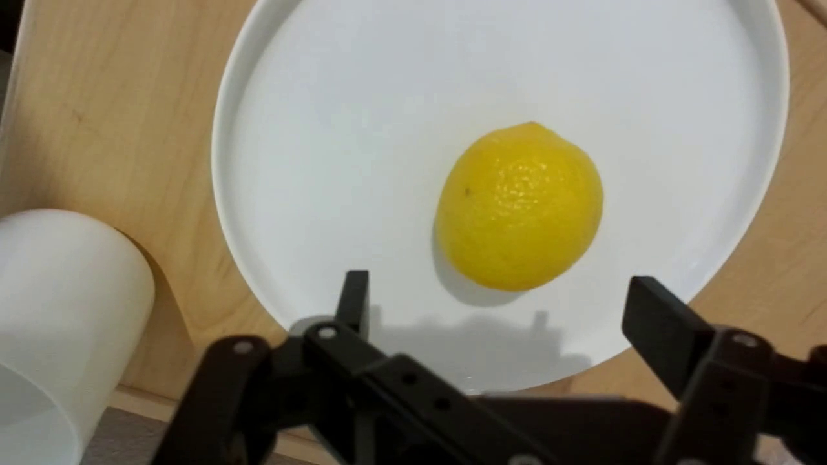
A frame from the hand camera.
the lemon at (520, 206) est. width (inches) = 2.6
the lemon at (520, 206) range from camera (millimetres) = 182
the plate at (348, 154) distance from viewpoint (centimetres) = 21.7
